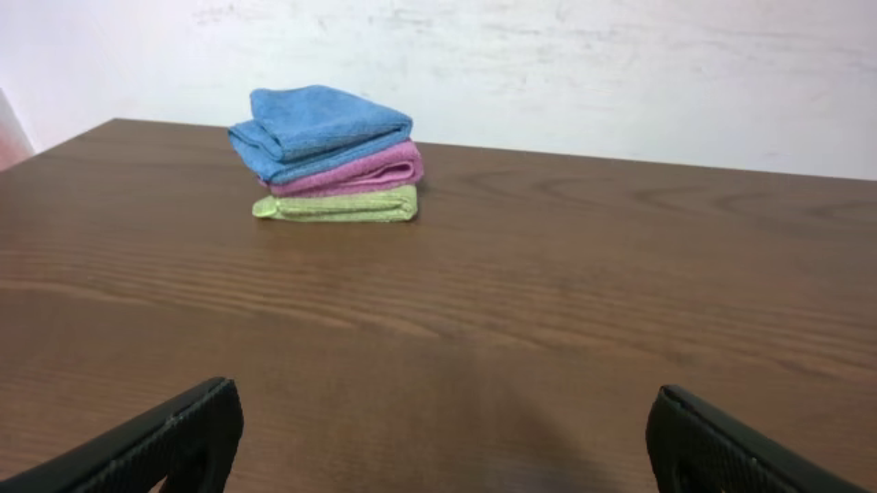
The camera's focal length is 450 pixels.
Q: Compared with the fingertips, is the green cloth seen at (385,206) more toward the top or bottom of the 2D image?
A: top
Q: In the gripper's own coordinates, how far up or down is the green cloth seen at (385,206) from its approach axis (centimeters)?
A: down: 8.2
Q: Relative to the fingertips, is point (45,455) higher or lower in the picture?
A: lower
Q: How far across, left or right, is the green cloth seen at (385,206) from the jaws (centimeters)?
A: left: 5.5
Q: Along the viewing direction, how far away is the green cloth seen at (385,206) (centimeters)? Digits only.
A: 43.2
